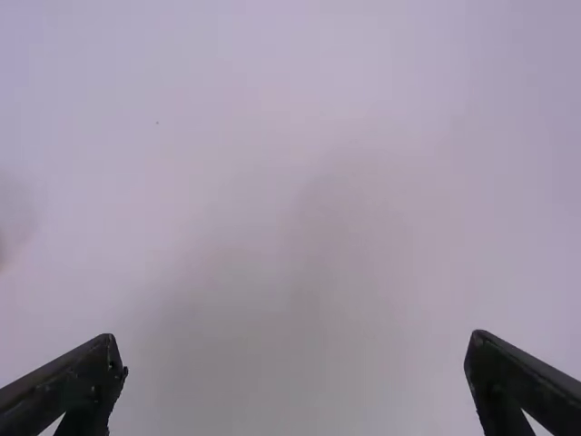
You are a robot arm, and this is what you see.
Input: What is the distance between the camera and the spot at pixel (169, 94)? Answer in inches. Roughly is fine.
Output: 7 in.
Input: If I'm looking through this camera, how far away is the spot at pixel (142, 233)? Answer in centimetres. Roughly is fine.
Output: 17 cm.
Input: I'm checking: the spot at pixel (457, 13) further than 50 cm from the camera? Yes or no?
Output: No.
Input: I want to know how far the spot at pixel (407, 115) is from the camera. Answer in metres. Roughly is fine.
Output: 0.21 m.
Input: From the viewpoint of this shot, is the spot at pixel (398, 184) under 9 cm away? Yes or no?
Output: No.
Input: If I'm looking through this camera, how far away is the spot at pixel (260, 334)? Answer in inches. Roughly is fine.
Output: 7 in.
